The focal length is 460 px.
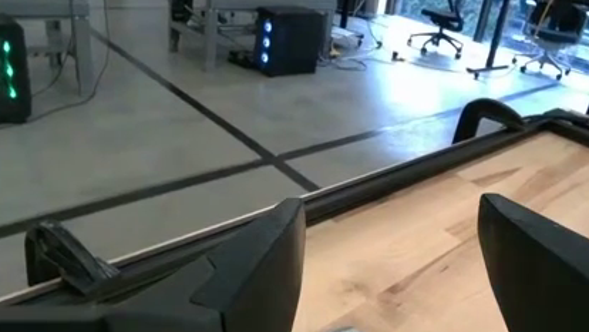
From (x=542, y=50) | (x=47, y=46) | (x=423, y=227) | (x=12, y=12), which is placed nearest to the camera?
(x=423, y=227)

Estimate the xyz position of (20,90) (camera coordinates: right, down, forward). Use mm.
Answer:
(-1354, -382, 2430)

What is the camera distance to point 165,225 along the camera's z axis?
1789 mm

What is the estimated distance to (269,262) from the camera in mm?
77

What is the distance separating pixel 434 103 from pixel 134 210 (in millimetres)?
2300

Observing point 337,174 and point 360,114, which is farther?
point 360,114

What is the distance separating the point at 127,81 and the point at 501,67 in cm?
342.1

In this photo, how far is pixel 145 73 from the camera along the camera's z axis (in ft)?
10.716

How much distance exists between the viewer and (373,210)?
1.515 feet

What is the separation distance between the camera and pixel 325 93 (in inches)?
128.80

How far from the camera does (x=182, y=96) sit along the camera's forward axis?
2.961 metres

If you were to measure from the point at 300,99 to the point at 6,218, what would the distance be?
1843 millimetres

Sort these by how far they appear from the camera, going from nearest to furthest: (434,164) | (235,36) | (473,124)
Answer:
(434,164)
(473,124)
(235,36)

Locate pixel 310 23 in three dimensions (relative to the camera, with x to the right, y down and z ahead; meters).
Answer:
(0.126, -1.061, 3.379)

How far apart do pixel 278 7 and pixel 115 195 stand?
204.3cm

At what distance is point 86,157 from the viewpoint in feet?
7.203

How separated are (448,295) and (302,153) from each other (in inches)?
80.67

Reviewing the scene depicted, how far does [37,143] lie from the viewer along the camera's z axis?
2278 millimetres

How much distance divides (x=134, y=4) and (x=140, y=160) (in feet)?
11.477

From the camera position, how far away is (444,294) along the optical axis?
14.29 inches

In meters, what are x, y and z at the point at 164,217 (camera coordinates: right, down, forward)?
(-0.487, 0.191, 1.833)

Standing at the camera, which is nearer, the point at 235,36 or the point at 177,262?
the point at 177,262

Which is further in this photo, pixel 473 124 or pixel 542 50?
pixel 542 50
